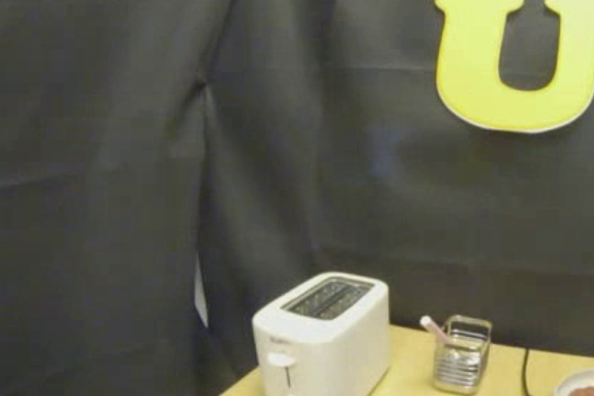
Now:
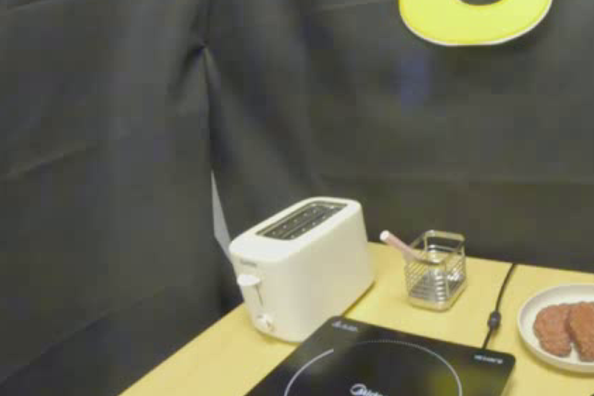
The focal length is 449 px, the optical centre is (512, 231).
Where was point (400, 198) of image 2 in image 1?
[410, 278]
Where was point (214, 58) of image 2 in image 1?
[216, 100]
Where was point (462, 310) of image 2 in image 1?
[489, 393]
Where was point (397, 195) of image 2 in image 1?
[407, 275]
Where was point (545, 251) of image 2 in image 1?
[555, 336]
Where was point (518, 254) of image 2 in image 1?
[529, 339]
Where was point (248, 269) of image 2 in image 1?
[279, 348]
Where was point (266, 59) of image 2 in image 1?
[275, 111]
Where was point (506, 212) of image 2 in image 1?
[519, 296]
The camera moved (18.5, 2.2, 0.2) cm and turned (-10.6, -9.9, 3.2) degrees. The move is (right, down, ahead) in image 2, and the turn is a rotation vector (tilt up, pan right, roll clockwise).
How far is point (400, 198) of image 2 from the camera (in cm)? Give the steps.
Same point in image 1: (410, 278)
Lens distortion: too large to triangulate
Depth by eye ≈ 93.3 cm
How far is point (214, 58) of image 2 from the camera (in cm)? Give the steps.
Same point in image 1: (216, 100)
Lens distortion: too large to triangulate
Depth by eye ≈ 90.2 cm
